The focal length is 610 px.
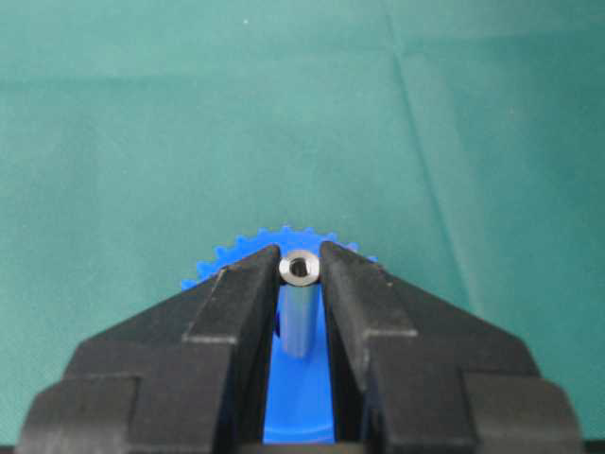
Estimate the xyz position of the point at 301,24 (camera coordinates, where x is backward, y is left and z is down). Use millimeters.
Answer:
(-309, -1, -106)

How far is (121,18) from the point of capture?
30.6cm

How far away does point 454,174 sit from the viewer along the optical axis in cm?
27.4

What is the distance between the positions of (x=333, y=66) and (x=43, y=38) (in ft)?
0.47

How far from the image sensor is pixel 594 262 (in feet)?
0.83

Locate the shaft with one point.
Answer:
[300,306]

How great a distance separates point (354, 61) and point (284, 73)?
3.5 centimetres

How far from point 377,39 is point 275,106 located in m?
0.07

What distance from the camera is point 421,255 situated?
0.25 meters

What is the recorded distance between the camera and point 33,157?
27.0cm

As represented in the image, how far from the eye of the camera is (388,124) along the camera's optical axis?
0.28m

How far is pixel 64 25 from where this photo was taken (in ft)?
1.00

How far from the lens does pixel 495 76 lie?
30.0cm

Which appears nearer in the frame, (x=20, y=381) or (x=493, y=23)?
(x=20, y=381)

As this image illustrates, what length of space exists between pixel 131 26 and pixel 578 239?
231 mm

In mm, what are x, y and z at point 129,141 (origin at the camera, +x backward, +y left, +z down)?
(-276, 76, -42)
